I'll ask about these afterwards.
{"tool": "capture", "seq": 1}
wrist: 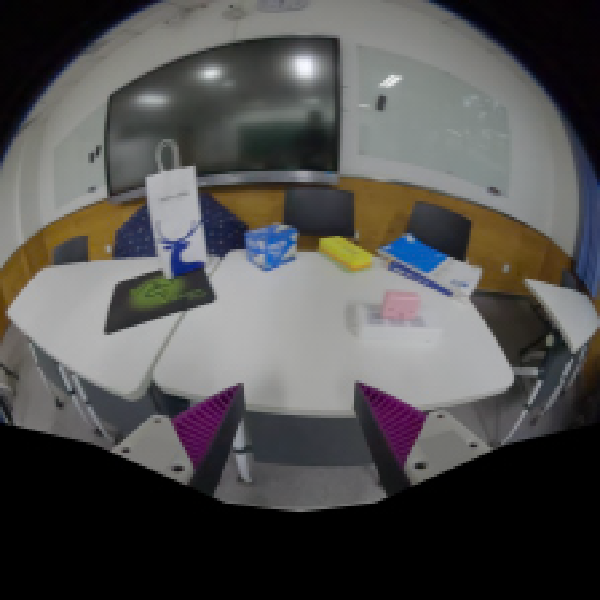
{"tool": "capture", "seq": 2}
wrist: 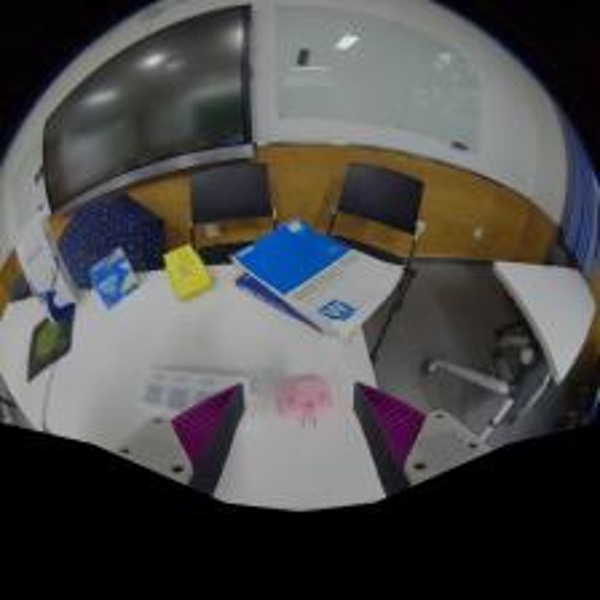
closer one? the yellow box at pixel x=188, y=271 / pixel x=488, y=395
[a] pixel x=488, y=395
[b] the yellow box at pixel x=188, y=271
b
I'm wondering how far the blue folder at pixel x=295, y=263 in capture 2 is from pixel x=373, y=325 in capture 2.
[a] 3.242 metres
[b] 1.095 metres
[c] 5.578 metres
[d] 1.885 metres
b
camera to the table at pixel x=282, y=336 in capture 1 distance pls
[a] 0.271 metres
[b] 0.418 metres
b
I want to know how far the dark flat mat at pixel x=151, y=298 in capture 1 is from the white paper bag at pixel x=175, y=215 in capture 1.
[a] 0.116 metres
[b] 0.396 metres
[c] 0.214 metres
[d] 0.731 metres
c
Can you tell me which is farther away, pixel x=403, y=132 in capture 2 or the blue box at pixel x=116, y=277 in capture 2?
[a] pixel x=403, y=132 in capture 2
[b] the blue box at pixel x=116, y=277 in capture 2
a
